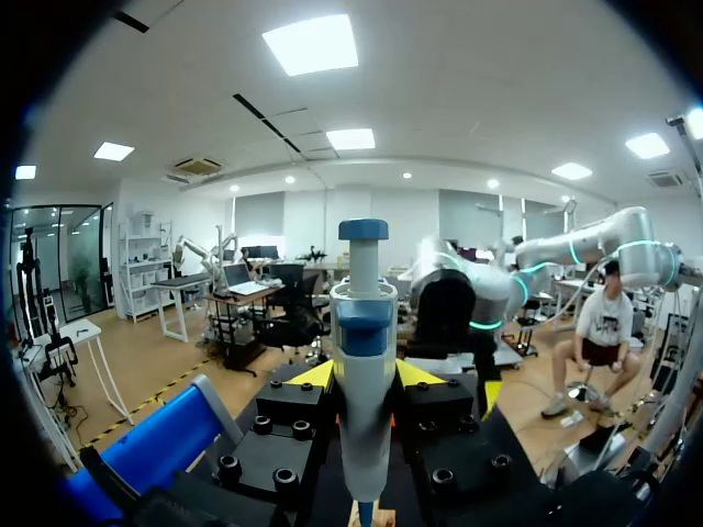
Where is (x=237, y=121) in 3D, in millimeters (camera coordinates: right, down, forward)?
(-1415, -1735, 1939)

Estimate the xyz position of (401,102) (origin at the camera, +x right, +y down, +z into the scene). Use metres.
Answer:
(0.386, -1.722, 1.854)

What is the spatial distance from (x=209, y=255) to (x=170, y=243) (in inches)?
95.26

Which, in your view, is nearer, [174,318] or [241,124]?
[241,124]

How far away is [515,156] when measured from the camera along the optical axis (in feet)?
8.789

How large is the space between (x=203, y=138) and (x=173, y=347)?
8.750ft

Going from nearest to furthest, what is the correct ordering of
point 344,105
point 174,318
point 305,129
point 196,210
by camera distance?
point 344,105, point 305,129, point 174,318, point 196,210

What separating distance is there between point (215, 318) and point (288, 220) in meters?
3.599

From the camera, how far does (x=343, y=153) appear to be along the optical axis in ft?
11.045

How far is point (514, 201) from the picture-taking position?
4896 millimetres

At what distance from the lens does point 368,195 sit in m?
5.166

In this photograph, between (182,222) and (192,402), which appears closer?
(192,402)

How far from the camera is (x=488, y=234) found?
5091 mm

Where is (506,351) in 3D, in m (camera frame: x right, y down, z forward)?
(1.554, 0.837, 2.078)

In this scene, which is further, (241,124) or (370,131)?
(370,131)

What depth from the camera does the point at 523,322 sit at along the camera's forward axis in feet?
7.346

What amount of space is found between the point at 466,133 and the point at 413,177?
2002mm

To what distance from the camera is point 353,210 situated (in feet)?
17.180

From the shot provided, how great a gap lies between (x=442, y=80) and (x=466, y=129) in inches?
40.23

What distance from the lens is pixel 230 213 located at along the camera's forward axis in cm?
540.6

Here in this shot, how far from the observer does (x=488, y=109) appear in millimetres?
1673

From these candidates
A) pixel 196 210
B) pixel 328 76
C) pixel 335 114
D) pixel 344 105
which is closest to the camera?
pixel 328 76

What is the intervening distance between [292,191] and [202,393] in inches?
225.85
